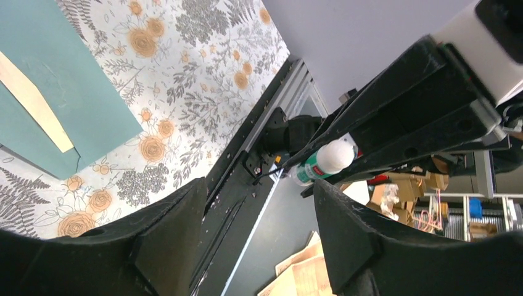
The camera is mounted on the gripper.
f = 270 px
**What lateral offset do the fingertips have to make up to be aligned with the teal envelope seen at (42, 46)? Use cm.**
Left 27.1cm

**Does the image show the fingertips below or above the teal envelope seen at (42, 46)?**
Below

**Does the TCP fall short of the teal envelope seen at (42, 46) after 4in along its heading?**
Yes

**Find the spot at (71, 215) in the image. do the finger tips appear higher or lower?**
Higher

